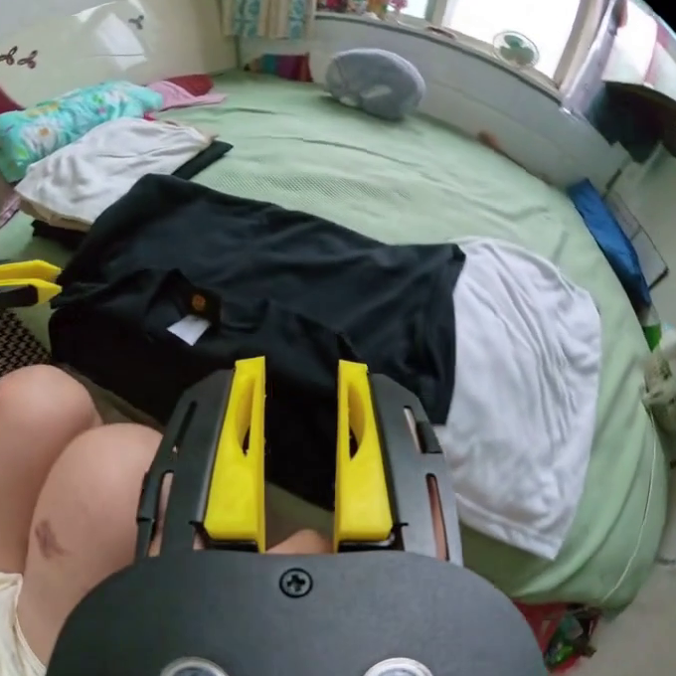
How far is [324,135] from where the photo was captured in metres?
0.741

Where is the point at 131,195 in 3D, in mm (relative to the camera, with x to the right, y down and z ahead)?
(-333, -253, 356)

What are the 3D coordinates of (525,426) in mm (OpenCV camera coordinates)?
(219, 94, 272)

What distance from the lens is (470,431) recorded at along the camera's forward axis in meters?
0.264

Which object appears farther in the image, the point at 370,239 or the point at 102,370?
the point at 370,239

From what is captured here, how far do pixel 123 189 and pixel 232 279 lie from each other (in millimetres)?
286

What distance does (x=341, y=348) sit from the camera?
0.295 metres

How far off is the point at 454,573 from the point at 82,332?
0.487 m

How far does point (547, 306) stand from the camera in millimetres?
346

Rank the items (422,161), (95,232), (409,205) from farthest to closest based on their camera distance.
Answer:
1. (422,161)
2. (409,205)
3. (95,232)

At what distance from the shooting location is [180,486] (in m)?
0.059

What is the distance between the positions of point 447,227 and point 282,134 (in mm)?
543

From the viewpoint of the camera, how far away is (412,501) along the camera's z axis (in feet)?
0.206

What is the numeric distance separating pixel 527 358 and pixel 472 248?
0.209 meters

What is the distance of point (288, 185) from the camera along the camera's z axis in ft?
1.752

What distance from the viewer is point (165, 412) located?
0.288 meters

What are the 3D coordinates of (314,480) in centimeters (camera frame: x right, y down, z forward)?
(-2.3, 14.9, 26.7)

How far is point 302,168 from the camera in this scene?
580mm

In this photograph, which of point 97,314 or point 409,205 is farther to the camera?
point 409,205

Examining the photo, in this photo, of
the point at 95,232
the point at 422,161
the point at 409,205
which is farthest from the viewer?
the point at 422,161

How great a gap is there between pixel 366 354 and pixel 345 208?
1.091 feet

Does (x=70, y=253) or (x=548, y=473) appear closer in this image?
(x=548, y=473)

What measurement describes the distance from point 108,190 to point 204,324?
1.141 feet
